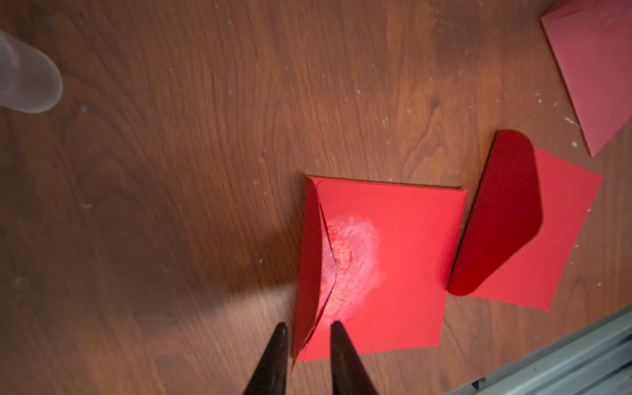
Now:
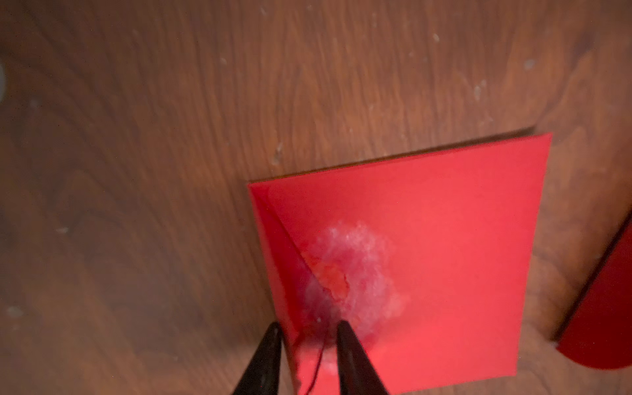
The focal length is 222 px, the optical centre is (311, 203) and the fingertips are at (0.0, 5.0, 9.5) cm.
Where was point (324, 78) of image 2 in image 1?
[294, 108]
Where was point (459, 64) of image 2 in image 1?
[372, 107]
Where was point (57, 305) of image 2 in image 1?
[67, 273]
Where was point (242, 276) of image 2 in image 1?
[233, 244]
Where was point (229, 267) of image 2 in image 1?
[224, 236]
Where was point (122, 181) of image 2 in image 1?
[145, 168]
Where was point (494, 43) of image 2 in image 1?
[390, 97]
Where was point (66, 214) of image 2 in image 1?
[92, 193]
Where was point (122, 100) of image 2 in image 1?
[155, 111]
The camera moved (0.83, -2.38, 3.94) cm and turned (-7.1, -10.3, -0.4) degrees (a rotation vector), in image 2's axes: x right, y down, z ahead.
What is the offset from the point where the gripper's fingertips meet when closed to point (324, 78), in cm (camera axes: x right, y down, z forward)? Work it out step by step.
Match in image 1: (294, 108)
Lens distortion: small
Corrected for the turn = (294, 108) rotated by (7.1, 10.3, 0.4) degrees = (335, 73)
Disparity in x = 335 - 324 = 11 px
Pixels from centre = 335 - 311 = 24 px
Depth = (focal length × move right - pixels from centre × move ahead) / disparity = (222 × 0.83 - 24 × 3.94) / 11 = (184.26 - 94.56) / 11 = 89.7 / 11 = 8.2 cm
Right of the camera ≈ 0.5 cm
Down from the camera ≈ -4.3 cm
Offset = (right, down, depth) - fingertips = (0.5, -4.3, 8.2) - (0.0, 5.0, 9.5) = (0.5, -9.3, -1.3) cm
Between the fingers? no
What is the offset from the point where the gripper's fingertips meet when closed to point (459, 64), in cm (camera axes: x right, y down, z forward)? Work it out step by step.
Match in image 1: (372, 107)
Lens distortion: small
Corrected for the turn = (372, 107) rotated by (7.1, 10.3, 0.4) degrees = (425, 64)
Disparity in x = 425 - 459 = -34 px
Pixels from centre = 425 - 311 = 114 px
Depth = (focal length × move right - pixels from centre × move ahead) / disparity = (222 × 0.83 - 114 × 3.94) / (-34) = (184.26 - 449.16) / (-34) = -264.9 / (-34) = 7.8 cm
Right of the camera ≈ 5.2 cm
Down from the camera ≈ -4.6 cm
Offset = (right, down, depth) - fingertips = (5.2, -4.6, 7.8) - (0.0, 5.0, 9.5) = (5.2, -9.6, -1.7) cm
Between the fingers? no
